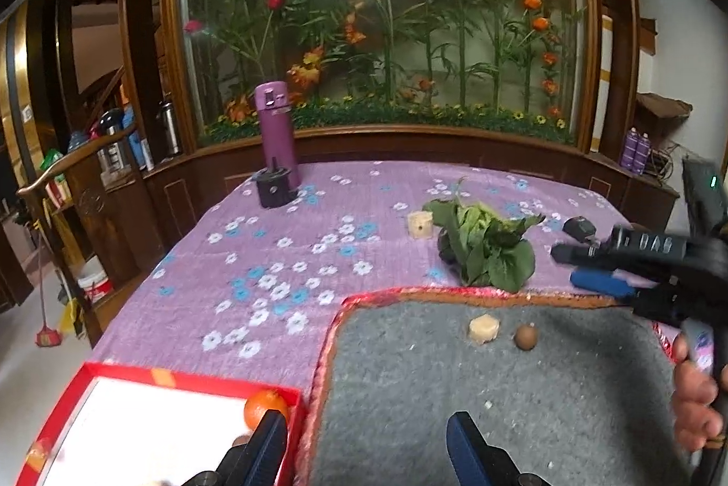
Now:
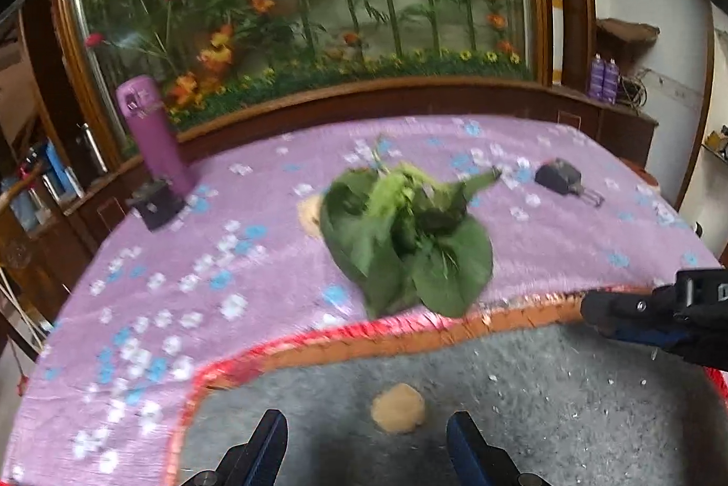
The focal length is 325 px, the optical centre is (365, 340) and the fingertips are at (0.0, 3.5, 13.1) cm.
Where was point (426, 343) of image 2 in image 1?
[495, 303]
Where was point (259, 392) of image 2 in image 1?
[399, 310]
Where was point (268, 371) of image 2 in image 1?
[403, 300]
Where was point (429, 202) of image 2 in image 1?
[503, 226]
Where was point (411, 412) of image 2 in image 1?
[491, 329]
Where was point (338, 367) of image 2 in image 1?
[446, 305]
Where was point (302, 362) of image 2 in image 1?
[425, 299]
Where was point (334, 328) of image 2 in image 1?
[442, 286]
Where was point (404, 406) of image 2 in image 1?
[488, 325]
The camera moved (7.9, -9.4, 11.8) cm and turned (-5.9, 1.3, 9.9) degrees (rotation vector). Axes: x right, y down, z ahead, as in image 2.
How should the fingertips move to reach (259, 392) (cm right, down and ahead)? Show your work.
Match in image 1: (399, 310)
Lens distortion: small
With the camera's turn undone = (399, 310) rotated by (5.9, -1.3, -9.9) degrees = (383, 271)
Parallax in x = 383 - 259 = 124 px
Pixels from centre = 383 - 365 = 18 px
Depth = (focal length × move right - pixels from centre × move ahead) / parallax = (325 × 7.9 - 18 × 11.8) / 124 = (2567.5 - 212.4) / 124 = 2355.1 / 124 = 19.0 cm
Right of the camera ≈ -6.5 cm
Down from the camera ≈ 3.2 cm
From the fingertips = (right, down, depth) - fingertips = (-6.5, 3.2, 19.0) - (0.0, 3.5, 13.1) = (-6.5, -0.3, 5.9) cm
Between the fingers? no
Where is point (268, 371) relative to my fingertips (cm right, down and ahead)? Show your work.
Match in image 1: (403, 300)
Lens distortion: small
With the camera's turn undone = (403, 300) rotated by (5.9, -1.3, -9.9) degrees = (386, 260)
Parallax in x = 386 - 268 = 118 px
Pixels from centre = 386 - 365 = 21 px
Depth = (focal length × move right - pixels from centre × move ahead) / parallax = (325 × 7.9 - 21 × 11.8) / 118 = (2567.5 - 247.8) / 118 = 2319.7 / 118 = 19.7 cm
Right of the camera ≈ -6.1 cm
Down from the camera ≈ 1.9 cm
From the fingertips = (right, down, depth) - fingertips = (-6.1, 1.9, 19.7) - (0.0, 3.5, 13.1) = (-6.1, -1.6, 6.6) cm
Between the fingers? no
